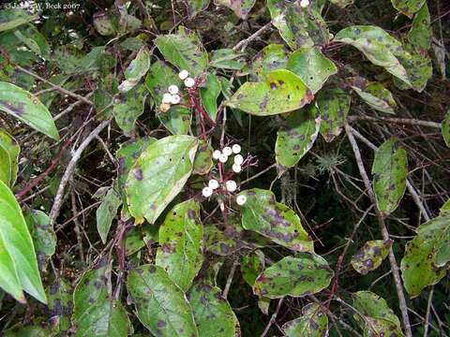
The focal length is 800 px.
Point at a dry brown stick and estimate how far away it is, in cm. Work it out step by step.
Pixel: (70, 170)
Opposite edges: (50, 222), (106, 120)
Span in pixels = √((106 − 50)² + (222 − 120)²) = 116 px
True span ≈ 8.3 cm
Distance from the camera = focal length × true span ÷ span in pixels = 800 × 8.3 ÷ 116 = 57.2 cm
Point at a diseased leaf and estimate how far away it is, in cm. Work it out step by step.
Pixel: (159, 176)
Opposite edges: (135, 221), (186, 136)
Span in pixels = √((186 − 135)² + (221 − 136)²) = 99 px
True span ≈ 6.2 cm
Distance from the camera = focal length × true span ÷ span in pixels = 800 × 6.2 ÷ 99 = 50.1 cm
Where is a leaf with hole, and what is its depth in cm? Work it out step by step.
Pixel: (181, 243)
Opposite edges: (179, 286), (185, 201)
Span in pixels = √((185 − 179)² + (286 − 201)²) = 85 px
True span ≈ 5.7 cm
Distance from the camera = focal length × true span ÷ span in pixels = 800 × 5.7 ÷ 85 = 53.6 cm
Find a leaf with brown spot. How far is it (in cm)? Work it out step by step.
Pixel: (294, 277)
Opposite edges: (253, 286), (330, 269)
Span in pixels = √((330 − 253)² + (286 − 269)²) = 79 px
True span ≈ 5.7 cm
Distance from the camera = focal length × true span ÷ span in pixels = 800 × 5.7 ÷ 79 = 57.7 cm
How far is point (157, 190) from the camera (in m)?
0.503
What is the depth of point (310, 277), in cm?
58.3
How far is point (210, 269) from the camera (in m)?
0.618
